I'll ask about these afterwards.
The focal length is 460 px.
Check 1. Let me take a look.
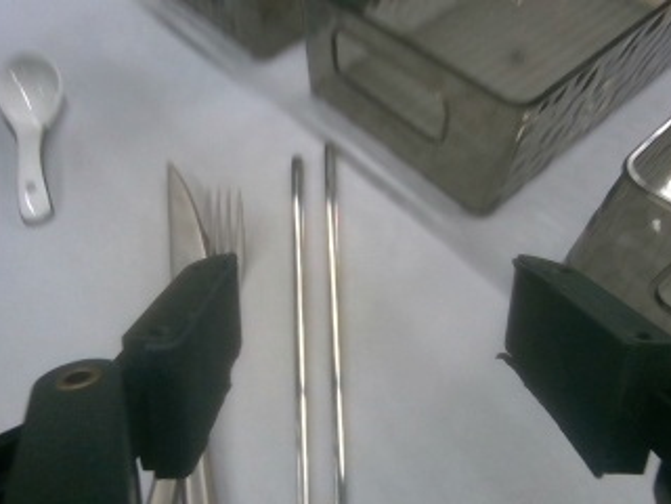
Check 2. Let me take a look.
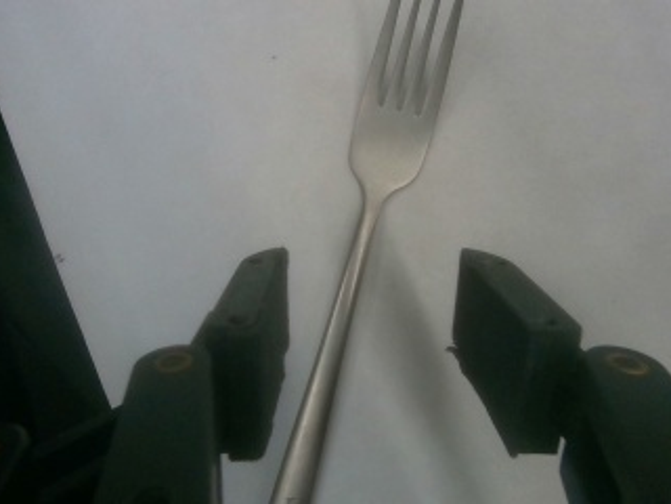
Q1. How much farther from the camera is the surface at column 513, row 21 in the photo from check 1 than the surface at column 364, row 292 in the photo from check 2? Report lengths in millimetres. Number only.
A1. 199

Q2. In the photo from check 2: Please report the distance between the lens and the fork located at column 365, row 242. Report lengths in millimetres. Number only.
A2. 141

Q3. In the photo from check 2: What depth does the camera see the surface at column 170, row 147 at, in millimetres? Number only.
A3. 147

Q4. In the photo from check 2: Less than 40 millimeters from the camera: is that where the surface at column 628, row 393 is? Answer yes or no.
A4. No.

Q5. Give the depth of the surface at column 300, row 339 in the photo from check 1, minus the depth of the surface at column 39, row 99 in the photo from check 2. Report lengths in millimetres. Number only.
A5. 63

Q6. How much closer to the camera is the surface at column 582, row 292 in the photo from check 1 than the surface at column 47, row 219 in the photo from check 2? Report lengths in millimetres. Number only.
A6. 66

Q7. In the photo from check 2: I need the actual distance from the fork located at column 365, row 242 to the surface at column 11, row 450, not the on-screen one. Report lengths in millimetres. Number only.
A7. 103

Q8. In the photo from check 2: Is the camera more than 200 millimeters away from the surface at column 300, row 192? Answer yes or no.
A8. No.

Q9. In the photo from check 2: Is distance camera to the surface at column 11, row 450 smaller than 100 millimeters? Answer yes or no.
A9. Yes.

